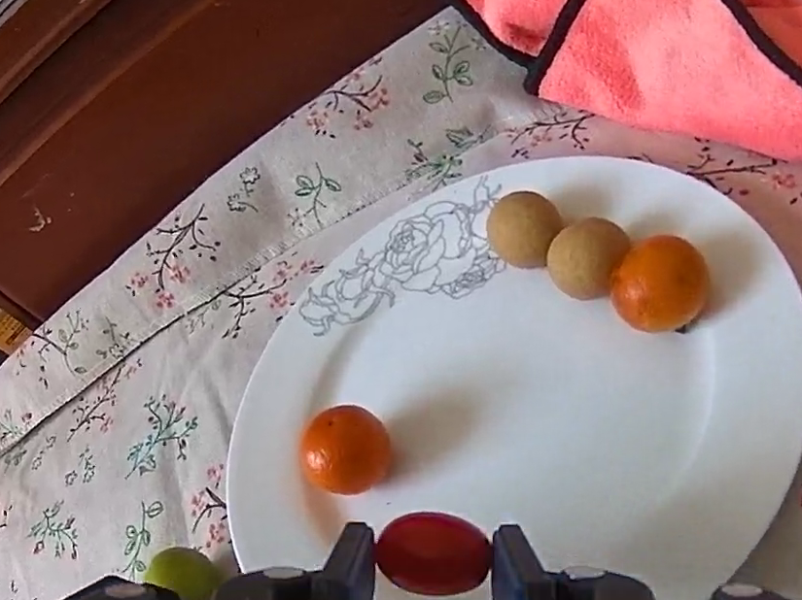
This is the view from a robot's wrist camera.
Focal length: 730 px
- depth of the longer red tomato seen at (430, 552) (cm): 13.2
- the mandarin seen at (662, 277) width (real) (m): 0.029
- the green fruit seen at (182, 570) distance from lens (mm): 238
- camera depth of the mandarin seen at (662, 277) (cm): 20.1
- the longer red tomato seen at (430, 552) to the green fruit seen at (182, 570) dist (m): 0.142
